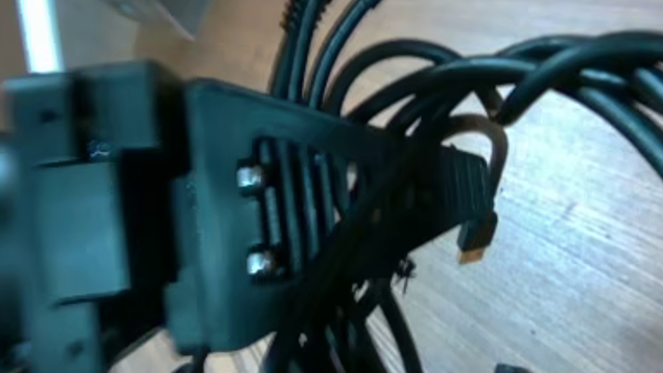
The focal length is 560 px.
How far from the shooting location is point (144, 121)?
0.379 feet

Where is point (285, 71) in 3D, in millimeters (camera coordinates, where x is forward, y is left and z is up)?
(153, 12, 31)

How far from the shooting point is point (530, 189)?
1.135ft

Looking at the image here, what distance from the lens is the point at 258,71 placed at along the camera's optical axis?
673 mm

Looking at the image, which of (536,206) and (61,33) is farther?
(536,206)

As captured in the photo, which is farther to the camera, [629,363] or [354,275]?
[629,363]

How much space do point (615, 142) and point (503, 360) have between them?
0.142 metres

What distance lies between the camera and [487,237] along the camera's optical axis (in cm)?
15.2

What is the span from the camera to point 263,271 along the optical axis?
0.134 m

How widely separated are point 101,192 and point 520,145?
12.03 inches

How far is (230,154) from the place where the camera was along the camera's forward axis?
0.133 metres

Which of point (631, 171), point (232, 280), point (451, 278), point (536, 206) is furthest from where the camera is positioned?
point (451, 278)

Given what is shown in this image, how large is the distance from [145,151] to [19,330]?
6.1cm

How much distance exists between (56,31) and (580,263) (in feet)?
0.916

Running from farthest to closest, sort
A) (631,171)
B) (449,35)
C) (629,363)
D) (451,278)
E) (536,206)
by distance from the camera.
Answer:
(449,35), (451,278), (536,206), (631,171), (629,363)

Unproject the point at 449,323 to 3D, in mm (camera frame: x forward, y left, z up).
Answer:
(356, -76, -88)

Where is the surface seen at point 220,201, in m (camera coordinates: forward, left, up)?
(0.132, 0.026, -0.003)

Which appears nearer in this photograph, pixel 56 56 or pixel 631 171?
pixel 56 56

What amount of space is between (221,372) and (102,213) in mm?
441

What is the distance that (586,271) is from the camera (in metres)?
0.303

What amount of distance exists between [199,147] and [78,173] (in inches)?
1.11

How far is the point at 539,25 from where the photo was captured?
0.387 meters

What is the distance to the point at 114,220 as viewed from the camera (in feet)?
0.367
